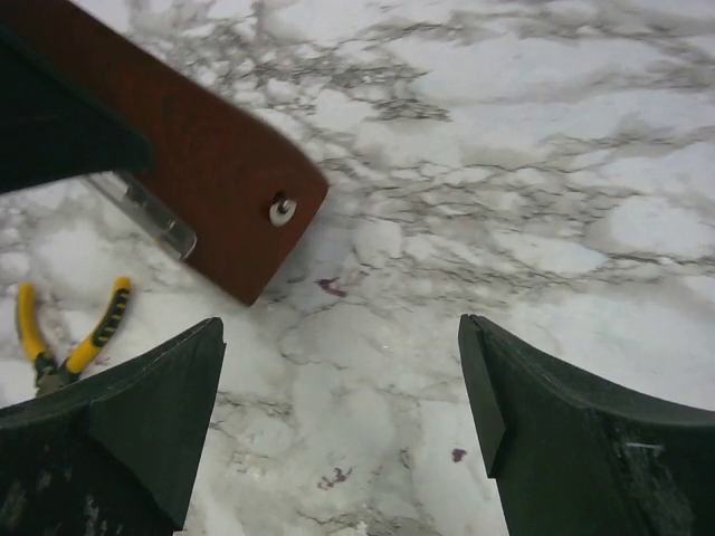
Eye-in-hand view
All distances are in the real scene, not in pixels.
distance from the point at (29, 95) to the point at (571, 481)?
7.7 inches.
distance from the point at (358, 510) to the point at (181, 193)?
8.7 inches.
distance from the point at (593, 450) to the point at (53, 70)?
7.5 inches.
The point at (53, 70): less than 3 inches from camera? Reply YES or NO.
NO.
